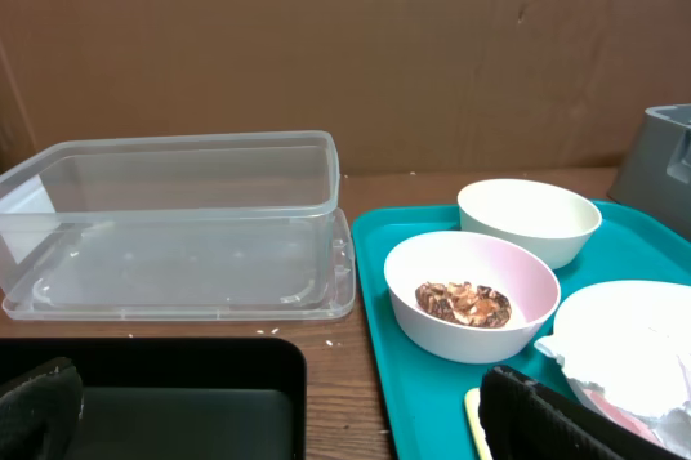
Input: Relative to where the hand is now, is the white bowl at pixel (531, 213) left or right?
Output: Right
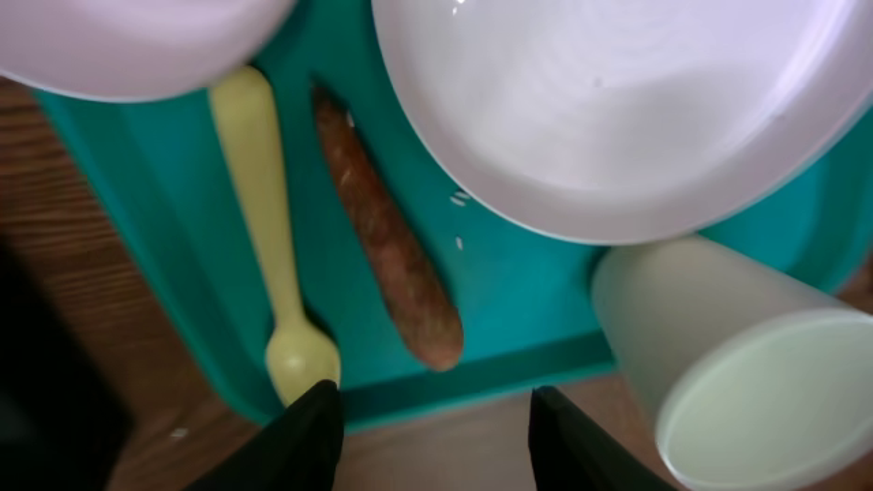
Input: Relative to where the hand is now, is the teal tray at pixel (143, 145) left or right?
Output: Left
